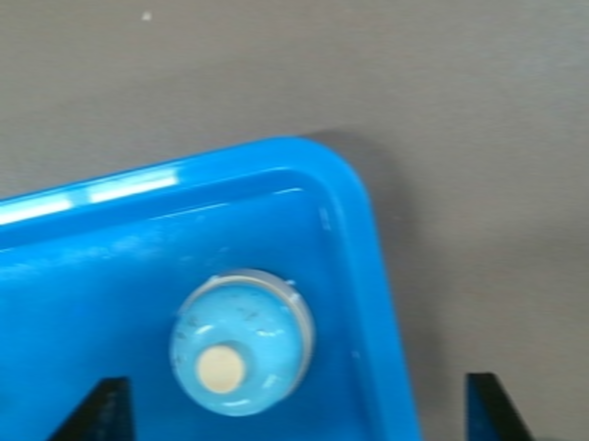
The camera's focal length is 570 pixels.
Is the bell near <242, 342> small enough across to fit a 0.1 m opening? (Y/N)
Y
